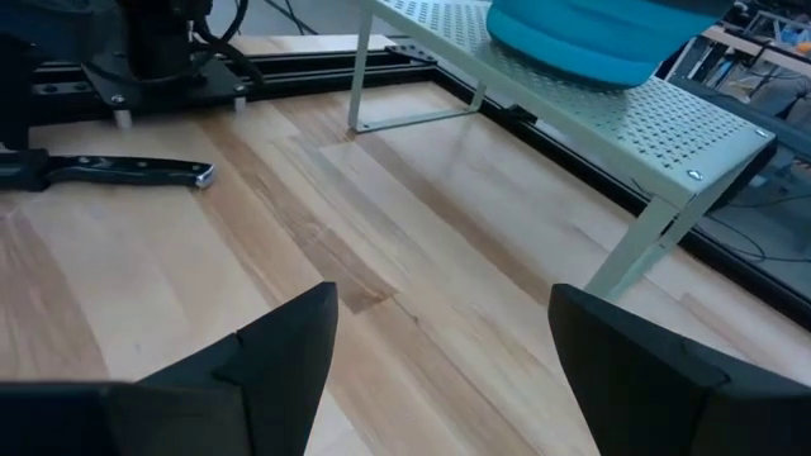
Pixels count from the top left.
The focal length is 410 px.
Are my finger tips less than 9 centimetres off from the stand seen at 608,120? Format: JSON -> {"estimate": false}
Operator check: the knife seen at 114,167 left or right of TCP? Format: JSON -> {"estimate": "left"}
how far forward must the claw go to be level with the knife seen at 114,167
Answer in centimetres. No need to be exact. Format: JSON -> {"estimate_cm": 21}
